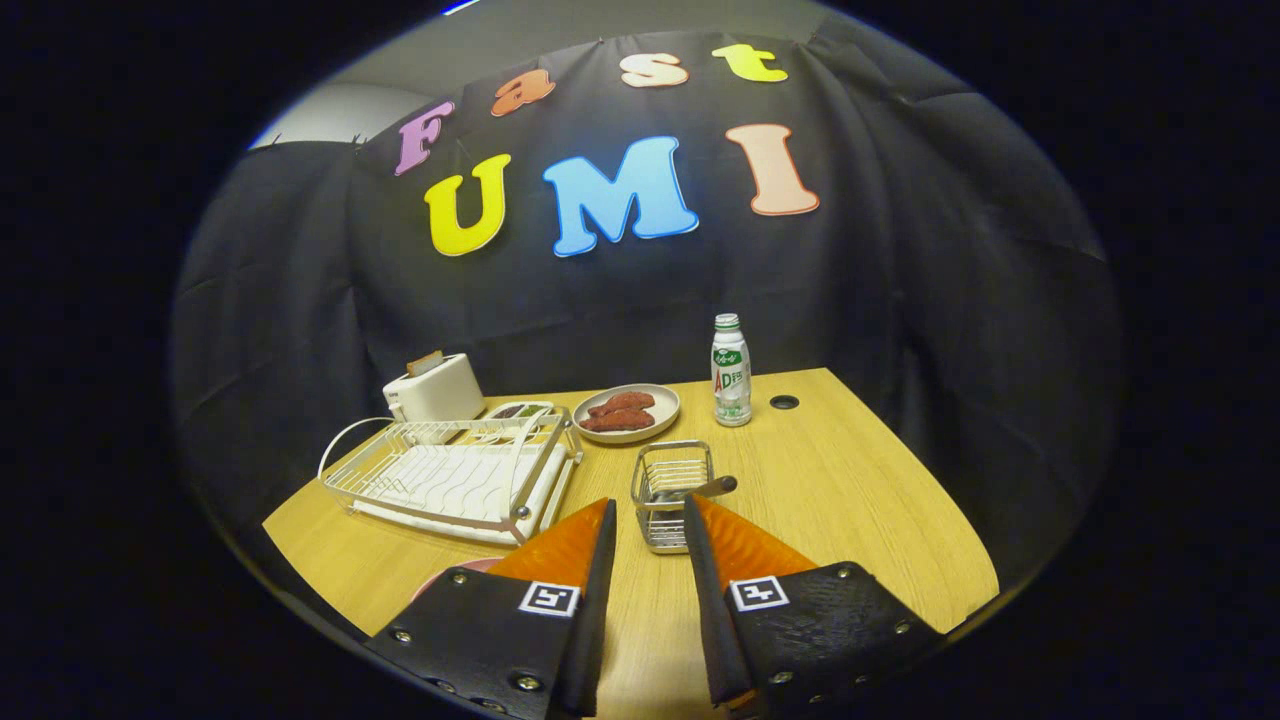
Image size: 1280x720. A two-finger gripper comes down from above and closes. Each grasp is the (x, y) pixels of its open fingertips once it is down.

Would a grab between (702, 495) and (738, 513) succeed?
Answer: Yes

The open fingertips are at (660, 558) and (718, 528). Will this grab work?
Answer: No

